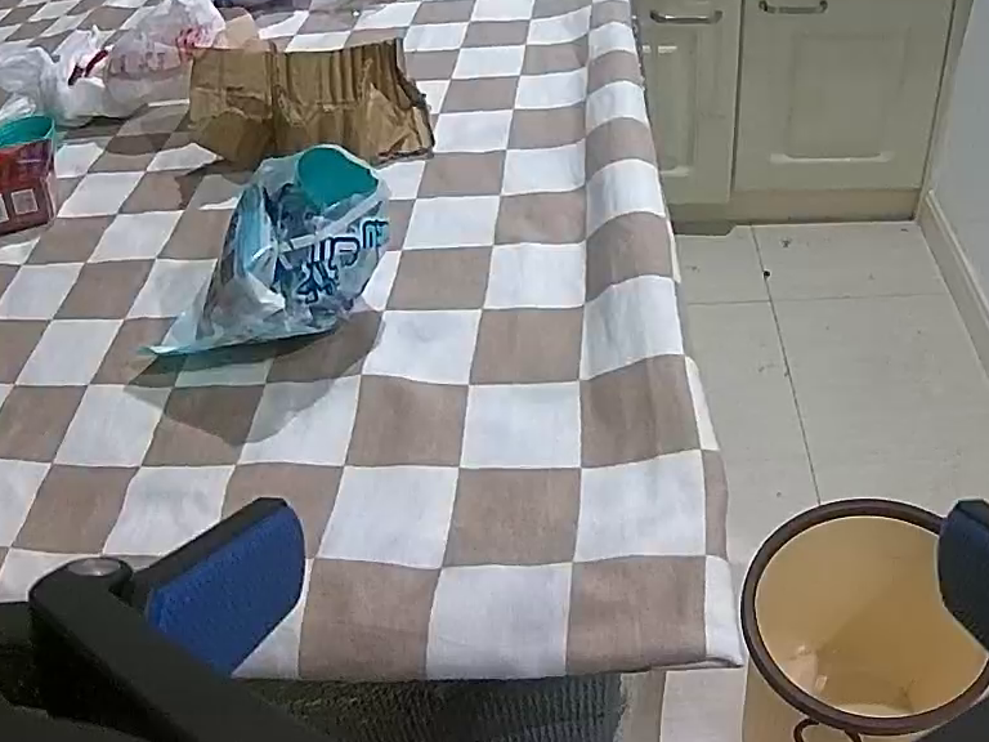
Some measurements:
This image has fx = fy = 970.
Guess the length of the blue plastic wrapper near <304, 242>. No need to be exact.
roughly 8 cm

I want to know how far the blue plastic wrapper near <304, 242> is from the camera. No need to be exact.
roughly 32 cm

